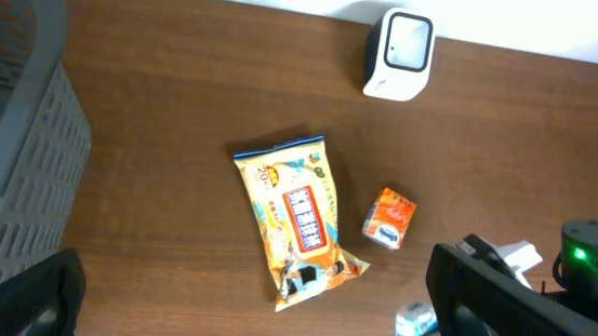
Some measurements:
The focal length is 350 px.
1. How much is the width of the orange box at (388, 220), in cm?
5.8
